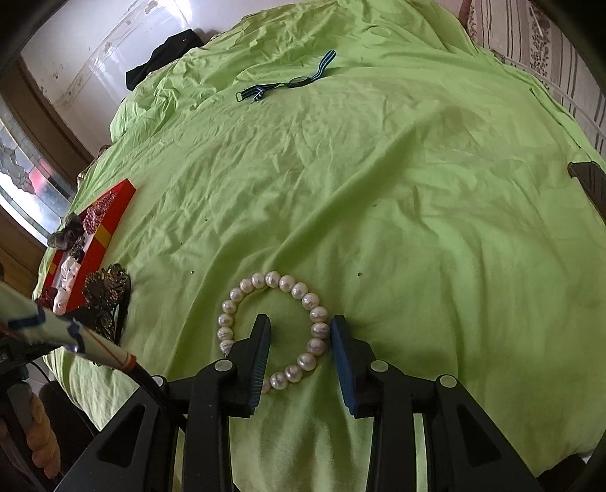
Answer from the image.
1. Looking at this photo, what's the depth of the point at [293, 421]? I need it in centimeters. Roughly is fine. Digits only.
10
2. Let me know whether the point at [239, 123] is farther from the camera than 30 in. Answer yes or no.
No.
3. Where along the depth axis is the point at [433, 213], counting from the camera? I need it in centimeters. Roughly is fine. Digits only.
13
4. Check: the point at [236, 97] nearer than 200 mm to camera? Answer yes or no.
No.
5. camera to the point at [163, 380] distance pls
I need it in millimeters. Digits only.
64
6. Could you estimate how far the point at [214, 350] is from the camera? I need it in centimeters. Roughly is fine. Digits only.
13
